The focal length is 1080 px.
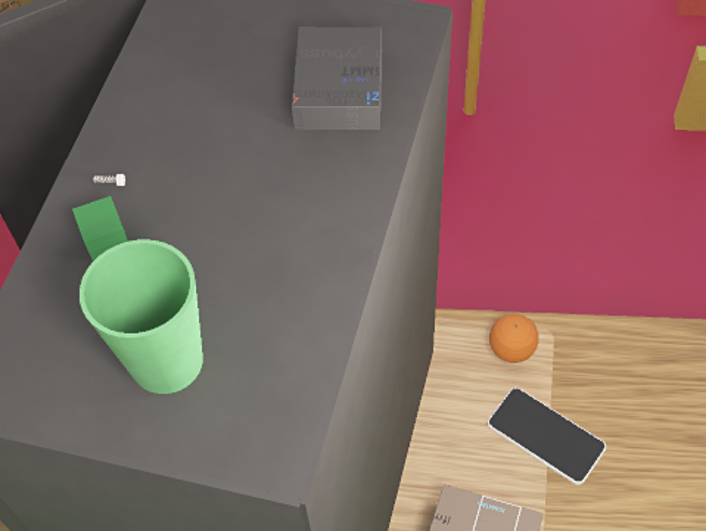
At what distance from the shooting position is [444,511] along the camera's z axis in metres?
1.26

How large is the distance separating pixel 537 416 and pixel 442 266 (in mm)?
943

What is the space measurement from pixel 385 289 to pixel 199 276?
158 millimetres

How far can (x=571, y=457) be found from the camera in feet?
4.50

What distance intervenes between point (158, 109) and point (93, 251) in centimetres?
14.9

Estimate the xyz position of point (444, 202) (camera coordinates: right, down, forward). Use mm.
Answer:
(205, -140, 2417)

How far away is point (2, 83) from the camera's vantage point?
998mm

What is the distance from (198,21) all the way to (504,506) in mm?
664

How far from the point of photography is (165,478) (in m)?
0.72

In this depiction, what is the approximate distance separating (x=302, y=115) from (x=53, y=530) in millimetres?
406

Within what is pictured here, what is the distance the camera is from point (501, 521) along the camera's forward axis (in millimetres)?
1250

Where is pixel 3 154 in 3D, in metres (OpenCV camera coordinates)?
(-0.338, -0.108, 1.063)

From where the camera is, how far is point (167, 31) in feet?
3.08

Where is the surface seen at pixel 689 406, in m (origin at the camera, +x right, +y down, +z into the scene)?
(0.446, 0.187, 1.414)

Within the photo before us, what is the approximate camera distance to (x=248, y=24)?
3.090 ft

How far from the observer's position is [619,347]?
57.69 inches

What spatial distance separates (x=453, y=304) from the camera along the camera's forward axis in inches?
89.50
